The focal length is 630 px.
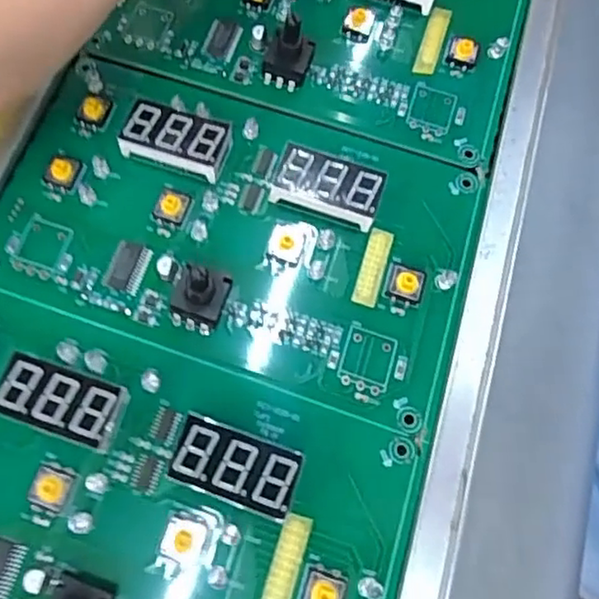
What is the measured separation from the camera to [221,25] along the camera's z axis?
248 millimetres

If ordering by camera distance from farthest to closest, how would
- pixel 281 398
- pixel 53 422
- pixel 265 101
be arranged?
1. pixel 265 101
2. pixel 281 398
3. pixel 53 422

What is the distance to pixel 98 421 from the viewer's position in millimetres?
193

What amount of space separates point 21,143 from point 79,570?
148mm

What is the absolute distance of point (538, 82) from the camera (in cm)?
25.4

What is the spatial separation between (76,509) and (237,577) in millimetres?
53

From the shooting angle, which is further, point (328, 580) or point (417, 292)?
point (417, 292)

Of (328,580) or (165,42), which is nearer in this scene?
(328,580)

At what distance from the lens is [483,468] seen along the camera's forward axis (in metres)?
0.20

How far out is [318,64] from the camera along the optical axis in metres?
0.25

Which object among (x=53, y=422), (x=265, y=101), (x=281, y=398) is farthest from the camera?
(x=265, y=101)

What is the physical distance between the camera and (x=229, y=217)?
227mm

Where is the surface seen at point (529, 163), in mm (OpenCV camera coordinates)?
(85, -51, 240)

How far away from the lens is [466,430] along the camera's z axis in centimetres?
21.2

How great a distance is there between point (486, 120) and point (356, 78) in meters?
0.05

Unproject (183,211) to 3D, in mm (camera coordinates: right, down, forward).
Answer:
(-42, -32, 224)

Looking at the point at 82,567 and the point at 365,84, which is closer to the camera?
the point at 82,567

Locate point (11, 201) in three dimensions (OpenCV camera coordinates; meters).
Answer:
(-0.107, -0.036, 0.222)

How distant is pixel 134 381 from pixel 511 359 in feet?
0.40

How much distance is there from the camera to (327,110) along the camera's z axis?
245 mm

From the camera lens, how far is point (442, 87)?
252 mm

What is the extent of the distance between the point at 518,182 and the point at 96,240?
0.509 ft

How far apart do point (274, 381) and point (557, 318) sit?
0.309 ft
